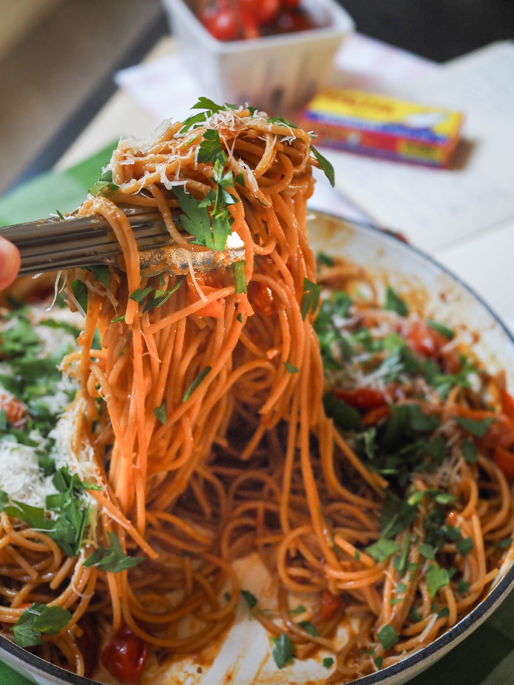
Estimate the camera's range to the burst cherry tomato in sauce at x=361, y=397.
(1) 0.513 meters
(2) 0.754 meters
(1)
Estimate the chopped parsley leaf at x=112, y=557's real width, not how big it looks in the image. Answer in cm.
1.8 centimeters
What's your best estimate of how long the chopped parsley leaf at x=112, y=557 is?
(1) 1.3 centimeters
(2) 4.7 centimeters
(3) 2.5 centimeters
(3)
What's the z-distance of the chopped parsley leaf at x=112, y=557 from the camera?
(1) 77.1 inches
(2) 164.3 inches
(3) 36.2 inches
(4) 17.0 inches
(4)
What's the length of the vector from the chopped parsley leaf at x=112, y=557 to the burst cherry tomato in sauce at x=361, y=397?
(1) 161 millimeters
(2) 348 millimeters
(1)
